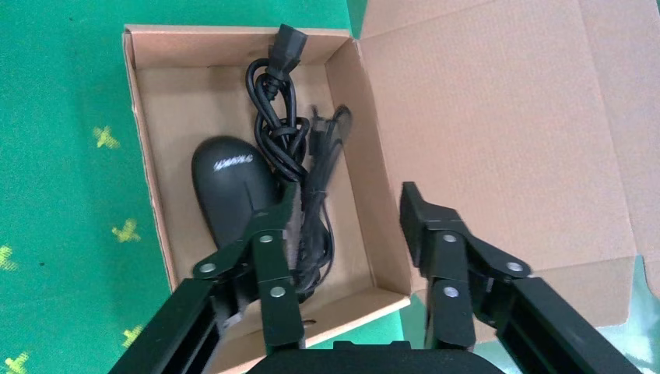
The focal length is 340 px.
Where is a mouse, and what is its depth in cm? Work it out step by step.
Pixel: (229, 184)
Edge pixels: (197, 200), (270, 170)
Apparent size = √((270 - 197)² + (200 - 170)²) = 79 px
Physical size ≈ 6.2 cm
Distance = focal length · physical size / apparent size = 340 · 6.2 / 79 = 26.7 cm
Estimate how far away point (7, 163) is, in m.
0.227
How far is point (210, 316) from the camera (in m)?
0.095
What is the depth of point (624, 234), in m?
0.263
